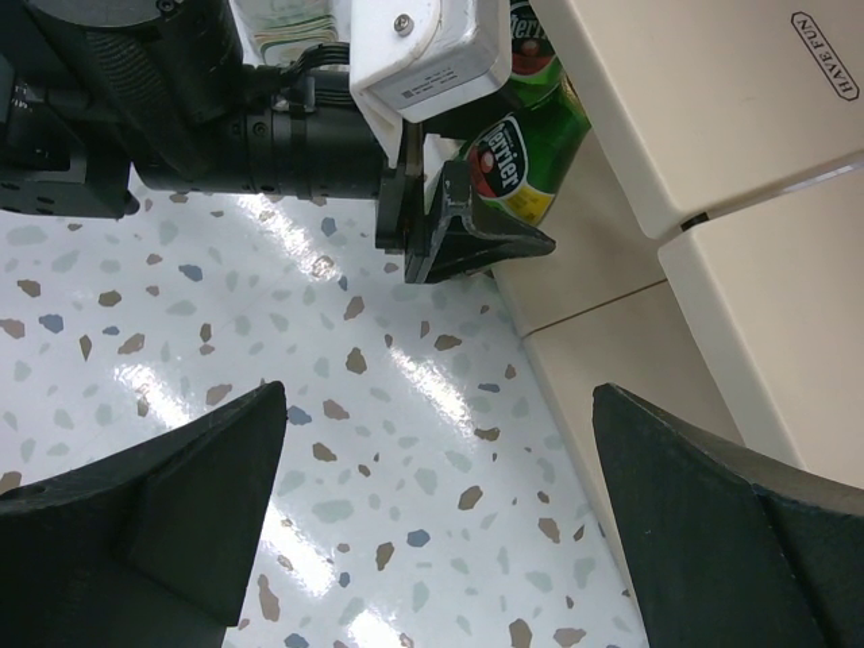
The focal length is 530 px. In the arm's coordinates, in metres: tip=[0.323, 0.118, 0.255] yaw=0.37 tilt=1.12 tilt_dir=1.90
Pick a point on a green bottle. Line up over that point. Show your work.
Green bottle: pixel (520, 161)
Spot straight below the gripper: (411, 438)
Gap right in the image ≈ 0.045 m
Gap up in the image ≈ 0.124 m
Image right, in the arm's axes = (cos(yaw), sin(yaw)) = (cos(0.37), sin(0.37)) = (0.932, 0.362)
Image up, in the arm's axes = (-sin(yaw), cos(yaw)) = (-0.362, 0.932)
Move = gap right × image right + gap up × image up = 0.045 × (0.932, 0.362) + 0.124 × (-0.362, 0.932) = (-0.003, 0.132) m
New position = tip + move = (0.323, 0.118) + (-0.003, 0.132) = (0.320, 0.250) m
Distance to move = √((-0.003)² + 0.132²) = 0.132 m
Lined up to begin with (within 0.02 m)? 0.132 ≥ 0.02, so no
